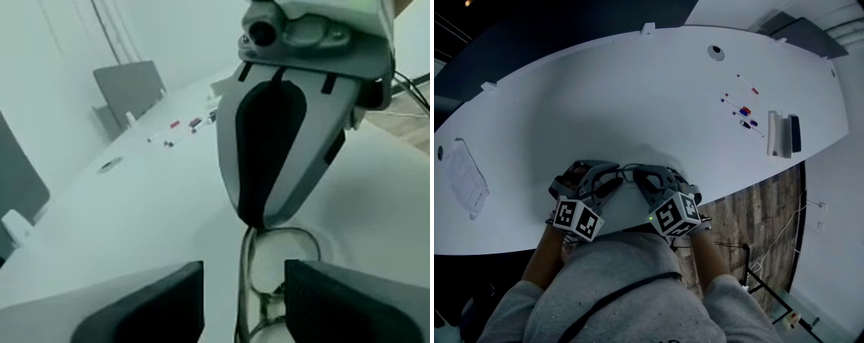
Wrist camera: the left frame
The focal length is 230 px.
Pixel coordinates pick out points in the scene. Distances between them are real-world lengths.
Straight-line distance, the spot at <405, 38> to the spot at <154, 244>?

Best guess: 2.664 meters.

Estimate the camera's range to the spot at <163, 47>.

Close to 1.484 meters.

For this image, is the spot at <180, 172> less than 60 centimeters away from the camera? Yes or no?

yes

